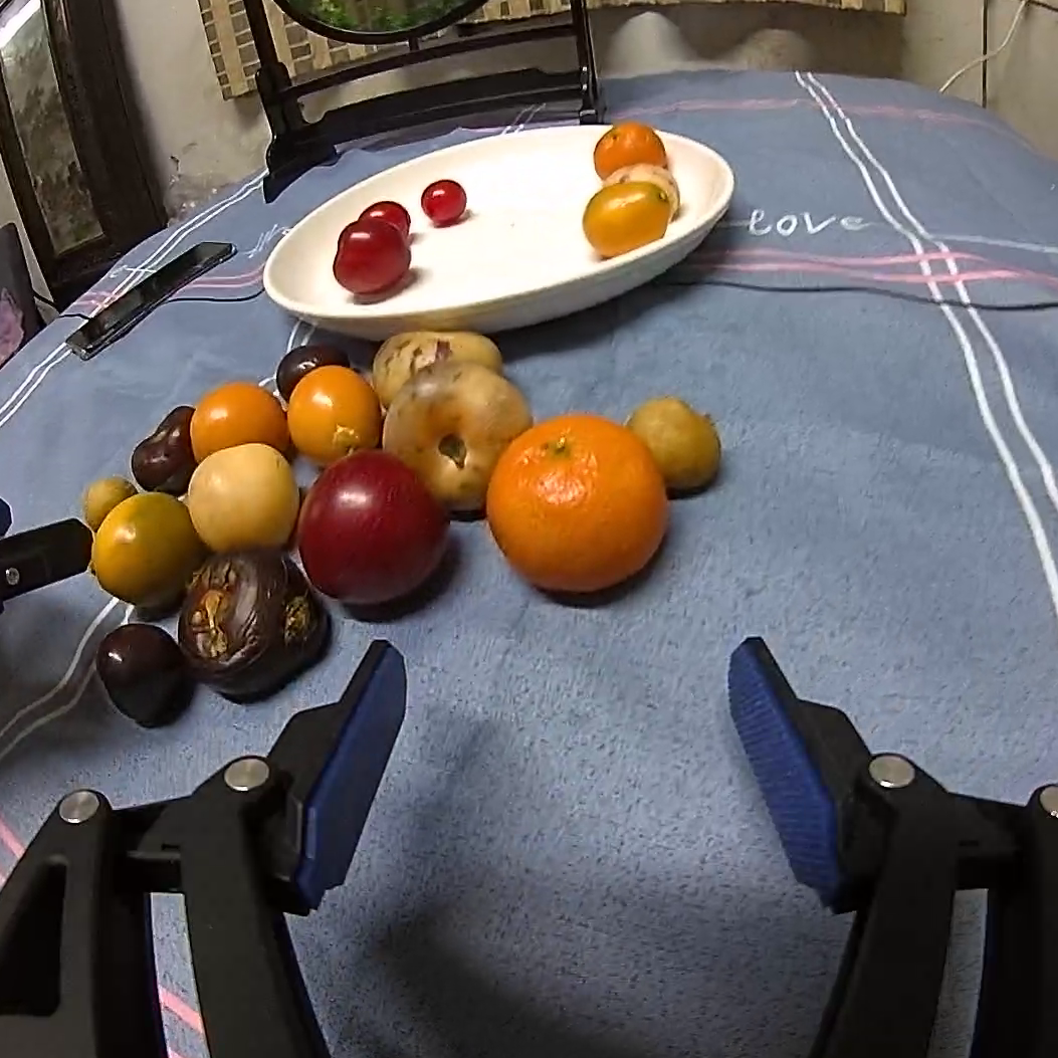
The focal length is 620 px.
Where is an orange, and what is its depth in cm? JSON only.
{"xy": [576, 505], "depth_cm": 14.1}
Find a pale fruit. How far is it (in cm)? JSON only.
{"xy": [240, 492], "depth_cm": 17.0}
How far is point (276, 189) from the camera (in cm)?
53.9
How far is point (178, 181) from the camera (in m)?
1.275
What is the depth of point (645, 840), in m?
0.113
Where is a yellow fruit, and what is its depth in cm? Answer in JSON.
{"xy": [681, 438], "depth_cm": 17.0}
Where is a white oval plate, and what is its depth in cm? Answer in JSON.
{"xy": [519, 261], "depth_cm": 29.6}
